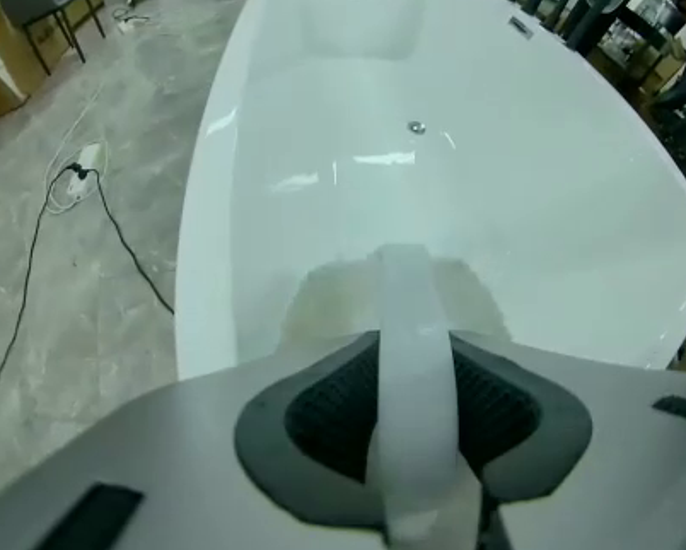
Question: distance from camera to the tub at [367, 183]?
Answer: Around 25.3 inches

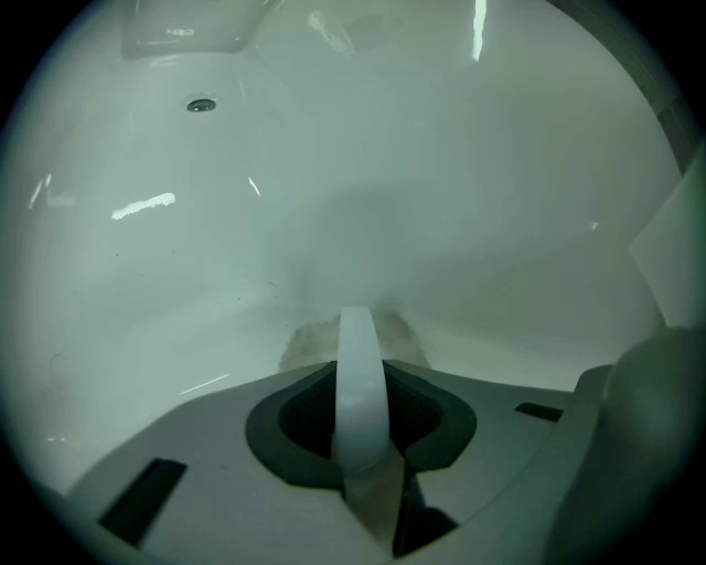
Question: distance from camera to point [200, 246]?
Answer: Around 6.4 inches

